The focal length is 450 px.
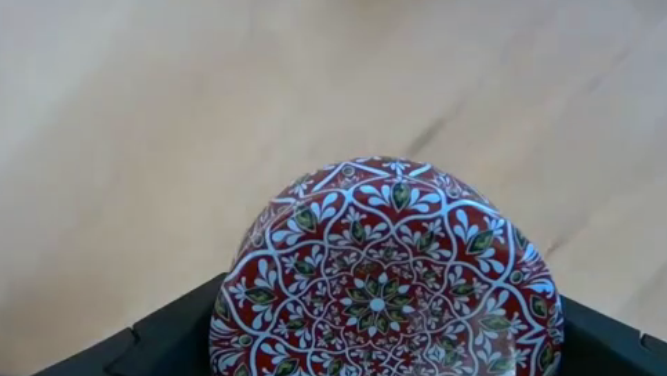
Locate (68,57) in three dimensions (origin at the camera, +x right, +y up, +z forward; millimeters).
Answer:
(-130, 64, 220)

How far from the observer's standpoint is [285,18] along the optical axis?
222mm

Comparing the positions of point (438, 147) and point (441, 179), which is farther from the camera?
point (438, 147)

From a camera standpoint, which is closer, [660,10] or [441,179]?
[441,179]

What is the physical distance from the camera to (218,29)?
0.725ft

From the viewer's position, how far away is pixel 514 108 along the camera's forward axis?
0.742 ft

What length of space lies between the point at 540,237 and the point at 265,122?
152 mm

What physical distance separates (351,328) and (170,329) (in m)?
0.030

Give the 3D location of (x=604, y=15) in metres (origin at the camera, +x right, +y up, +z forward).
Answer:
(0.133, 0.084, 0.225)

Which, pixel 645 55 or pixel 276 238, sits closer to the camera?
pixel 276 238

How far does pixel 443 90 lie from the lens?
0.738 ft

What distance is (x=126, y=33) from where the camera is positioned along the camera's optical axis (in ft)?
0.722

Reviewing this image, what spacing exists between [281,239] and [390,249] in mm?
18

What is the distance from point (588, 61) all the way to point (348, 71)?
0.392ft

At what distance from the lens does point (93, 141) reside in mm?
222

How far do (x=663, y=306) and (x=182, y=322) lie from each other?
0.848ft

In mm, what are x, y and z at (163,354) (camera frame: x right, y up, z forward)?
(-25, -25, 65)

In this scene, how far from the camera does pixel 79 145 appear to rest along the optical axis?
22.2 cm

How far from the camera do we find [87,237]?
224mm

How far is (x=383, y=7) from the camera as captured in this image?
8.77 inches

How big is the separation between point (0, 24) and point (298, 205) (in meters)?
0.228
